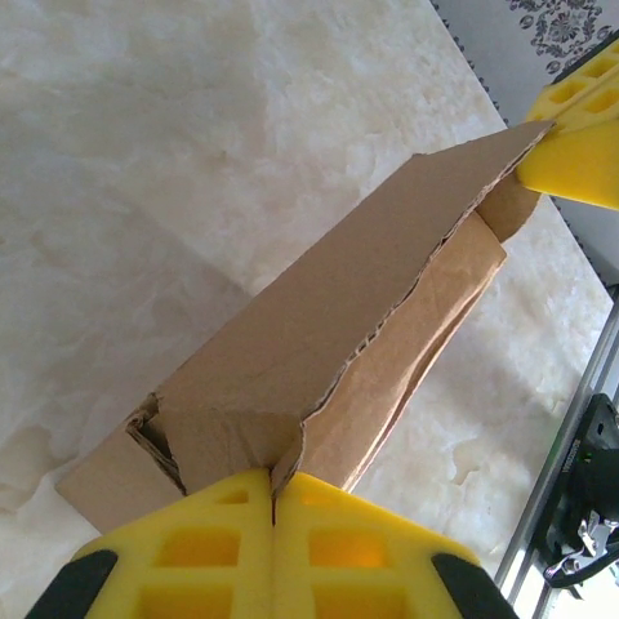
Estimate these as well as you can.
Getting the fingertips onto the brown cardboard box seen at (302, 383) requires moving 0cm to the right, 2cm up and 1cm forward.
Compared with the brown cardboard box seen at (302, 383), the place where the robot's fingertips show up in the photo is lower.
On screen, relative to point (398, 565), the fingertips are higher.
